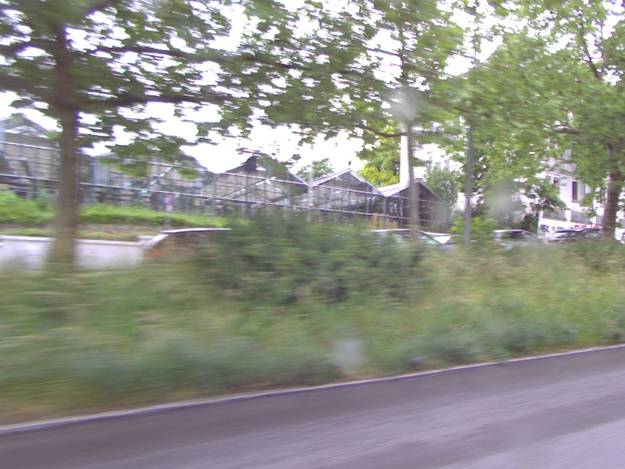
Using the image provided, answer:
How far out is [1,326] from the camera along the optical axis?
4.92 meters

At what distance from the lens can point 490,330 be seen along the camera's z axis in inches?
256

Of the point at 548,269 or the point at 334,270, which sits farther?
the point at 548,269

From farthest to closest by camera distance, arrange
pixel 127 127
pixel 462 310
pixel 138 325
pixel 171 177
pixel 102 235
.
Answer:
1. pixel 171 177
2. pixel 102 235
3. pixel 127 127
4. pixel 462 310
5. pixel 138 325

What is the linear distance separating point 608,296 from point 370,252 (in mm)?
4938

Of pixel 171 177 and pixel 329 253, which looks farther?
pixel 171 177

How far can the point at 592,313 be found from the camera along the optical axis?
8.02 m

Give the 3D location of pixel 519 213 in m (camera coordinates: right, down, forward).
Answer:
(16.31, -1.56, 34.56)

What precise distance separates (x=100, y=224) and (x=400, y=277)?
19.0 metres

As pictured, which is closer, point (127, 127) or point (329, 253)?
point (329, 253)

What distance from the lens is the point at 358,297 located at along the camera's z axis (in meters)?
7.46

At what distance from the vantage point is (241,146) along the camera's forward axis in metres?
11.9

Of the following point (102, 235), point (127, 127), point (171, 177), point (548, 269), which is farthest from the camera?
point (171, 177)

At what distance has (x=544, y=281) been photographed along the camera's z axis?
31.7ft

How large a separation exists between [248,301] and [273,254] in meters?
0.81

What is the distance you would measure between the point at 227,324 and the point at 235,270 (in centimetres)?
110

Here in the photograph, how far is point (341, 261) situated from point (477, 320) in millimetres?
2304

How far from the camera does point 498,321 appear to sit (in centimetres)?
700

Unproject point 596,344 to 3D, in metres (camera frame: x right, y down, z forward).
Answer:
(4.78, 1.79, 7.23)

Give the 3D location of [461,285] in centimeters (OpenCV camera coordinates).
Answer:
(309, 101, 917)

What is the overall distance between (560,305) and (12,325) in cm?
848

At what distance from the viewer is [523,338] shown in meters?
6.56

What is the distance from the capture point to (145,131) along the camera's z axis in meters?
11.1
